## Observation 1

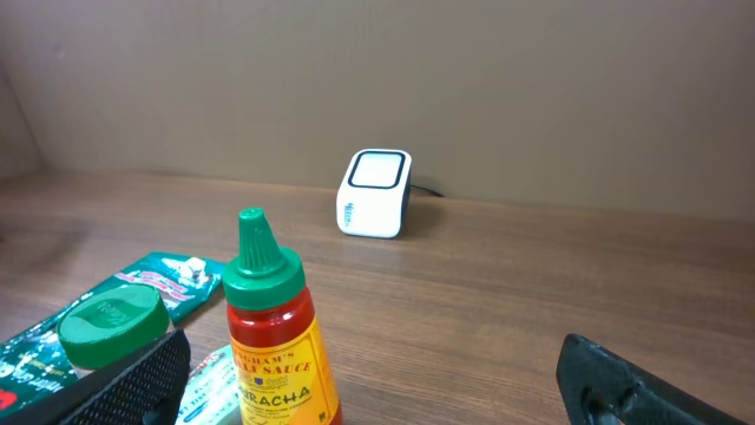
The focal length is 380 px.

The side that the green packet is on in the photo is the left.
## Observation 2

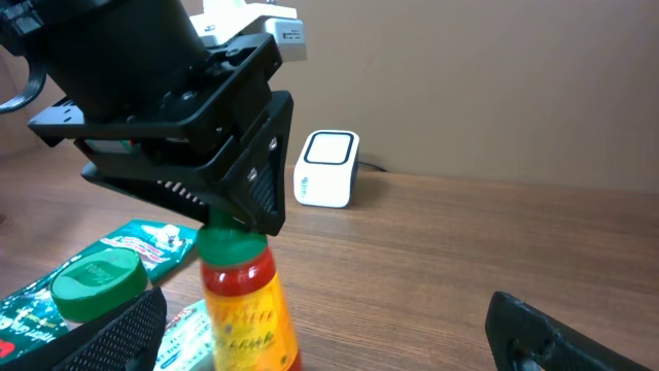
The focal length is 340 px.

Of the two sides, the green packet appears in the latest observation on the left.
